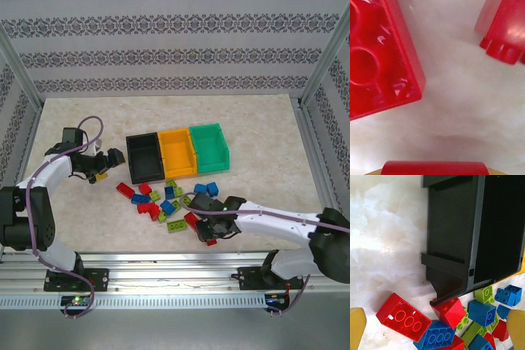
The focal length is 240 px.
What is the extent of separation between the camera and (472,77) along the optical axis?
9.6 cm

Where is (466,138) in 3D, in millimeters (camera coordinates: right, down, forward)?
(13, 22, 104)

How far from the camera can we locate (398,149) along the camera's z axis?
0.107 meters

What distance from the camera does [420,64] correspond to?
0.301 feet

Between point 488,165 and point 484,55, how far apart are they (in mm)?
50

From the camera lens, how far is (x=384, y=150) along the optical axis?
10.8 centimetres

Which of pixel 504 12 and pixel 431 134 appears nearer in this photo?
pixel 504 12

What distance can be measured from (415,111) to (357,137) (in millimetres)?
30

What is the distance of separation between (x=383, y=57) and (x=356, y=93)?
0.63 inches

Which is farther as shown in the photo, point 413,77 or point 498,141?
point 498,141

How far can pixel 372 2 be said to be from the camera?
8.0 centimetres

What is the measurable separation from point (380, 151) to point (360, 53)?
0.051 metres

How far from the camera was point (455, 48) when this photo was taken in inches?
3.67

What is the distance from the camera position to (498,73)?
0.313 feet

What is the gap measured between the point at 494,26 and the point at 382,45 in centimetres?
3.8

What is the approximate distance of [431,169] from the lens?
7.1 centimetres

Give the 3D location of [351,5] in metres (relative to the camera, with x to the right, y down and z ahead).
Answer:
(-0.027, -0.026, 0.074)

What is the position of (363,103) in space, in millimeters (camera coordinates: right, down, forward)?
(-25, 6, 80)

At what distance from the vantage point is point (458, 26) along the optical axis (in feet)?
0.298

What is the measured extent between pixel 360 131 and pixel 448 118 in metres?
0.040
